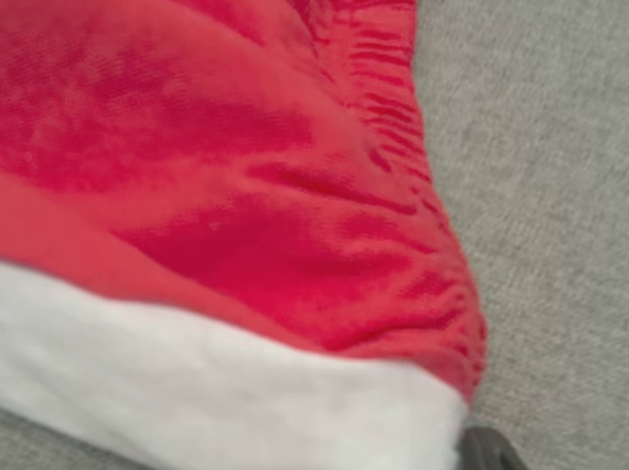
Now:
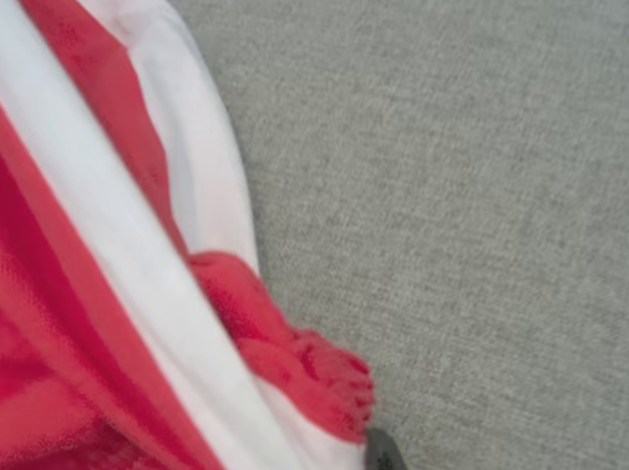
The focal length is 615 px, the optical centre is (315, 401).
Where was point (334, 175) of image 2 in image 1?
out of view
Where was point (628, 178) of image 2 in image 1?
out of view
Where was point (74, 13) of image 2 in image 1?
out of view
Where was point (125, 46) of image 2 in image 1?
out of view
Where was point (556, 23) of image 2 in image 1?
out of view
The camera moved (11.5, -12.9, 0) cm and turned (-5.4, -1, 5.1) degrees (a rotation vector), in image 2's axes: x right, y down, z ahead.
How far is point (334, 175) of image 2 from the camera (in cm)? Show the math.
Match in image 1: out of view, so can't triangulate
Depth: about 14.5 cm
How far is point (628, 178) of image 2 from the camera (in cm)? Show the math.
Match in image 1: out of view, so can't triangulate
Depth: about 13.8 cm
